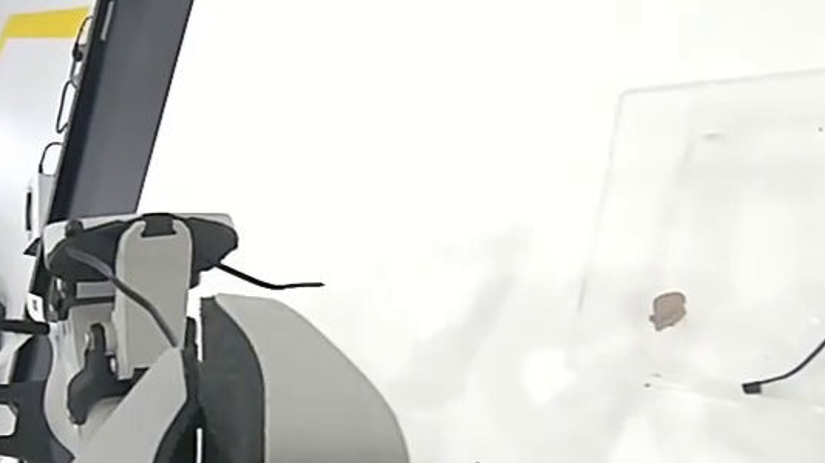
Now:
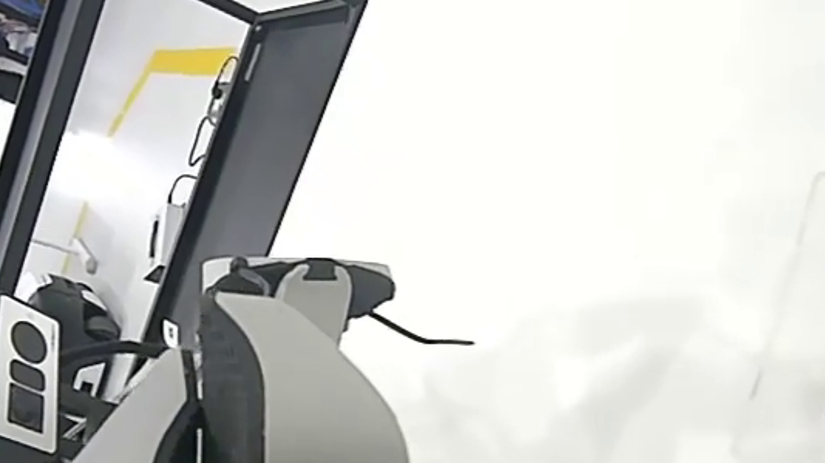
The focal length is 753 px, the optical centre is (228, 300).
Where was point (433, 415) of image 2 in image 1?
hidden
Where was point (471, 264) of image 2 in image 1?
[328, 207]
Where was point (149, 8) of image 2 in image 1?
out of view
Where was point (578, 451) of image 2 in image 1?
[438, 377]
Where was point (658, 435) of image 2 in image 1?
[507, 354]
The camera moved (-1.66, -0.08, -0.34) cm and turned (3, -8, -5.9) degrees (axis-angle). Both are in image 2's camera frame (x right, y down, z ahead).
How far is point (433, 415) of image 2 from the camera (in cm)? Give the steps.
In image 1: hidden, so can't triangulate
Estimated depth ≈ 40.7 cm
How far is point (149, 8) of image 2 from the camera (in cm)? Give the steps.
In image 1: out of view, so can't triangulate
Estimated depth ≈ 346.5 cm
